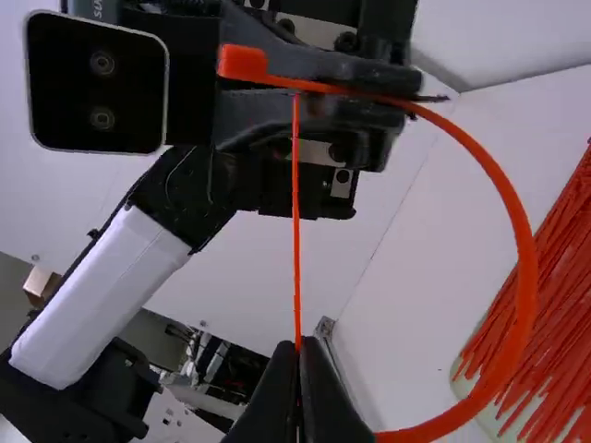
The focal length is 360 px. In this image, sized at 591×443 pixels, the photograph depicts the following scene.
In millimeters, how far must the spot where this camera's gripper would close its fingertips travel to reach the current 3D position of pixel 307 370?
22

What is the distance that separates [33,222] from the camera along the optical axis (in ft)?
2.581

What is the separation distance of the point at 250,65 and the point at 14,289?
3.470 m

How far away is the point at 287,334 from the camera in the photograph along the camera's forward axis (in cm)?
89.8

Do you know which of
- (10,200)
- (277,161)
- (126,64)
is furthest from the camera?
(10,200)

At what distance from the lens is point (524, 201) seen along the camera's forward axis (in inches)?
20.33

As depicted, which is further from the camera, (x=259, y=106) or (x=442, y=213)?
(x=442, y=213)

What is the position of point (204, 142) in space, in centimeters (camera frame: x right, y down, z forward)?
(-3.9, -3.5, 15.1)

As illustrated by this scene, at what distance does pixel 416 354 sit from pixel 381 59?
1.845 feet

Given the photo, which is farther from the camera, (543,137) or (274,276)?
(274,276)

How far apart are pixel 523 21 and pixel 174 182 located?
1.974ft

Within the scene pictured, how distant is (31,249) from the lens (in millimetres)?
799

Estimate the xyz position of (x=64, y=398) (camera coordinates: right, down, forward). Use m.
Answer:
(-0.183, 0.136, 0.282)

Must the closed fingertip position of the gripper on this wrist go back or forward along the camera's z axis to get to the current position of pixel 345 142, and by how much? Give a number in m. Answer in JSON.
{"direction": "forward", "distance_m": 0.035}

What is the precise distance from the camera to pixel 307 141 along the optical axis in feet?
0.431

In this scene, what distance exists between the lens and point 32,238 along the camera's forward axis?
79.4 cm

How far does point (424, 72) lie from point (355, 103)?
2.819 feet

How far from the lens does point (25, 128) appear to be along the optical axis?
2.436ft

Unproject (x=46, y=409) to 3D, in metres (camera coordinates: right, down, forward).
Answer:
(-0.196, 0.144, 0.280)

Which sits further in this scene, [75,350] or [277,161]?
[75,350]

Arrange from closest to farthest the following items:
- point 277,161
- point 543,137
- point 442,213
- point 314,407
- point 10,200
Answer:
point 314,407, point 277,161, point 543,137, point 442,213, point 10,200

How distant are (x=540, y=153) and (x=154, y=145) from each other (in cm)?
57.7

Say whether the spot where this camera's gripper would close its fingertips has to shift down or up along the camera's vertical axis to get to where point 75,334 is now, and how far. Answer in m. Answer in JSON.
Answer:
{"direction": "down", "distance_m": 0.047}

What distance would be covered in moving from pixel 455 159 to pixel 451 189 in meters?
0.075

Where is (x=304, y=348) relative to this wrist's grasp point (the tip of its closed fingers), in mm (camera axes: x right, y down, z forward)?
(1, -6, -11)

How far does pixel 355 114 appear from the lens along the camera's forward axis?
0.067 m

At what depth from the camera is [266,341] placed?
89.8 centimetres
